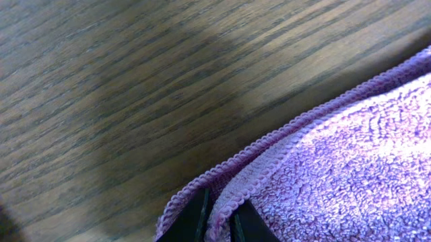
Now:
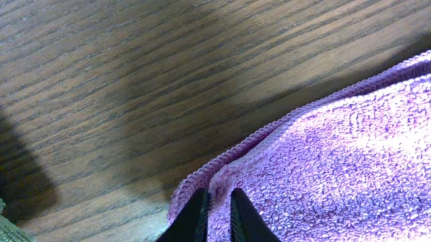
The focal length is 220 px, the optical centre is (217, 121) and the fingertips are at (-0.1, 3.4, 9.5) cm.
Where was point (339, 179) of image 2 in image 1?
[360, 196]
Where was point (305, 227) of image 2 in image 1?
out of view
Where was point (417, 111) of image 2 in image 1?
out of view
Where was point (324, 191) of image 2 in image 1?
[342, 212]
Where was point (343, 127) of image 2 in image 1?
[362, 134]
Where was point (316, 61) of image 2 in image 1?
[322, 55]
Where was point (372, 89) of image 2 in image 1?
[394, 84]
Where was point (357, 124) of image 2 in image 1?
[380, 130]
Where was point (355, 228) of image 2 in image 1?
out of view
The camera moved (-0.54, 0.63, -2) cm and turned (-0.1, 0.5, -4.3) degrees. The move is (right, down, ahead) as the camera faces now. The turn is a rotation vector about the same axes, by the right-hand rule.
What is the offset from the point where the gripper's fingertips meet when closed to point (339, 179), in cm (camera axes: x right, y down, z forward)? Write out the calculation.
Match in image 1: (360, 196)
Lens distortion: small
With the camera's turn undone = (360, 196) rotated by (0.1, -0.5, 4.3) degrees = (351, 206)
Disparity in y = 206 - 179 = 27 px
Pixels from centre = 206 - 121 = 85 px
Depth = (focal length * move down - pixels from centre * move ahead) / disparity = (220 * 0.63 - 85 * (-2)) / 27 = (138.6 - (-170)) / 27 = 308.6 / 27 = 11.4 cm
Right of the camera = (x - centre x) * depth / focal length = (339 - 217) * 11.4 / 220 = 6.3 cm
Down from the camera = (y - centre y) * depth / focal length = (179 - 121) * 11.4 / 220 = 3.0 cm
From the fingertips = (right, down, depth) - fingertips = (6.3, 3.0, 11.4) - (-0.1, 3.4, 9.5) = (6.4, -0.4, 1.9) cm
Is that point where the fingertips would close? no
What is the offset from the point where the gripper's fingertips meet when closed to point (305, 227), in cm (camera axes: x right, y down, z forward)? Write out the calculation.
Match in image 1: out of view, so can't triangulate
Depth by eye ≈ 11.2 cm
Right of the camera = (x - centre x) * depth / focal length = (305 - 217) * 11.2 / 220 = 4.5 cm
Down from the camera = (y - centre y) * depth / focal length = (227 - 121) * 11.2 / 220 = 5.4 cm
From the fingertips = (right, down, depth) - fingertips = (4.5, 5.4, 11.2) - (-0.1, 3.4, 9.5) = (4.6, 2.0, 1.7) cm
Is that point where the fingertips would close? no
